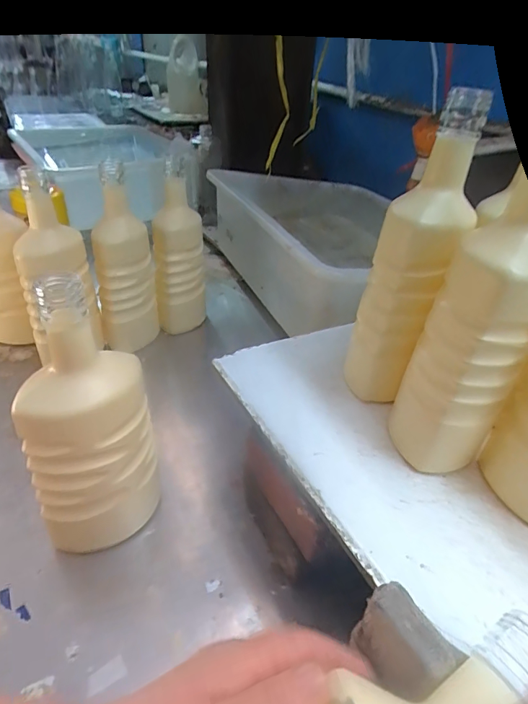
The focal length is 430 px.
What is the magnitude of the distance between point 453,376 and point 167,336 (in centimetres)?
49.6

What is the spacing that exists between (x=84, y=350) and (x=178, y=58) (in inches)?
51.76

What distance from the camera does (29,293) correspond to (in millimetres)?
523

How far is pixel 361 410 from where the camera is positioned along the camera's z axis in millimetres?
400

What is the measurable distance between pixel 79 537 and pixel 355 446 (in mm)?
255

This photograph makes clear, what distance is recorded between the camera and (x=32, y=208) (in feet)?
1.601

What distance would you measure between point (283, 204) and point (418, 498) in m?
0.747

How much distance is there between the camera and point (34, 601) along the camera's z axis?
0.360 m

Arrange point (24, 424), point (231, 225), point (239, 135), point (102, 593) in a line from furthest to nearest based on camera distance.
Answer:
1. point (239, 135)
2. point (231, 225)
3. point (102, 593)
4. point (24, 424)

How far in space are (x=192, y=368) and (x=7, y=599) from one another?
0.364 m

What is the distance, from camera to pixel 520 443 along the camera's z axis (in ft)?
1.015

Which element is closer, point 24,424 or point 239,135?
point 24,424

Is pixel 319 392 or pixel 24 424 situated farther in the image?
pixel 319 392

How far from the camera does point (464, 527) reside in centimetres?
30.7

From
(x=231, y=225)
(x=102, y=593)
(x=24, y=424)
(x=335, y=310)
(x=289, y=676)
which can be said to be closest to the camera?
(x=289, y=676)

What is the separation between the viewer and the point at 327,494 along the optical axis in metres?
0.322

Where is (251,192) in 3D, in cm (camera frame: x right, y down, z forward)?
(-2.6, -32.6, 87.9)

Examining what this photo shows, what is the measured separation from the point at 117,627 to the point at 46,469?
5.67 inches

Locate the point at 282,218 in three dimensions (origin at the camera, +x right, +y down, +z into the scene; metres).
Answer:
(0.041, -0.294, 0.950)

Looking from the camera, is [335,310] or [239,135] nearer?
[335,310]

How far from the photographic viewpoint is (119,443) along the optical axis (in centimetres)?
34.4

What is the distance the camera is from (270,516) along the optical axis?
397mm

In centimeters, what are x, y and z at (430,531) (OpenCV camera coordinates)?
(11.7, 12.6, 30.3)
